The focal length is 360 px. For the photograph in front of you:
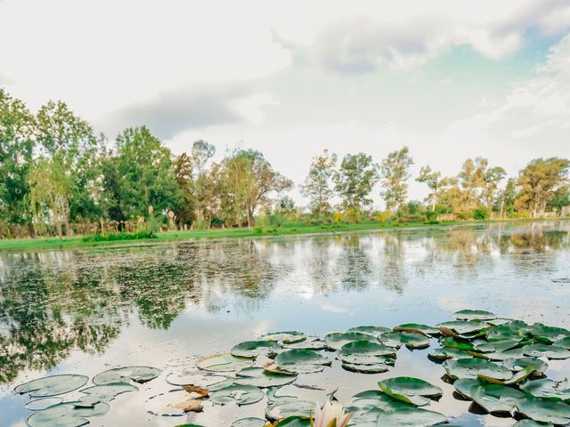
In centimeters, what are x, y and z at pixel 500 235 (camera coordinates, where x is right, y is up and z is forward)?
(987, -100, 1639)

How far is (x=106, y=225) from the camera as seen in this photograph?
34.2 meters

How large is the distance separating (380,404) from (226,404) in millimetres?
977

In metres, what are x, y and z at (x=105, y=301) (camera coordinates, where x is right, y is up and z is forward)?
(-2.88, -1.41, 5.73)

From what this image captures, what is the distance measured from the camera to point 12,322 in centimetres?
479

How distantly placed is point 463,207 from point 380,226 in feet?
61.9

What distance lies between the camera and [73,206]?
108 ft

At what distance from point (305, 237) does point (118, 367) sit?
17.2 m

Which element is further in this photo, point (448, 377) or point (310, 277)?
point (310, 277)

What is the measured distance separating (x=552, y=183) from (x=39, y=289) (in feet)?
189

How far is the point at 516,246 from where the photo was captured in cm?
1100

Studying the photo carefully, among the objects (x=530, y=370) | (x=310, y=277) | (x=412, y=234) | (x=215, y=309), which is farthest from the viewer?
(x=412, y=234)

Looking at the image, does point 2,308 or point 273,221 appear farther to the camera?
point 273,221

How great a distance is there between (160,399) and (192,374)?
0.40 meters

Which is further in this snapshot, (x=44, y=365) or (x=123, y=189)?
(x=123, y=189)

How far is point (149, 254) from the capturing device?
1287cm

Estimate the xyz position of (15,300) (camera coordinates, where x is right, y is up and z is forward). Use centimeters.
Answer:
(-467, -151, 620)

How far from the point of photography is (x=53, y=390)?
2.61 m

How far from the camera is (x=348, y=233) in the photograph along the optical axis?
2295cm

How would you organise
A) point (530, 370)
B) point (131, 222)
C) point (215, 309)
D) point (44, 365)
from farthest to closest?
point (131, 222)
point (215, 309)
point (44, 365)
point (530, 370)

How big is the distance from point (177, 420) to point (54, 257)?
47.1 feet

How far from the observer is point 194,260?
10703 mm

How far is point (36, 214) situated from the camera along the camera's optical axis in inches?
972
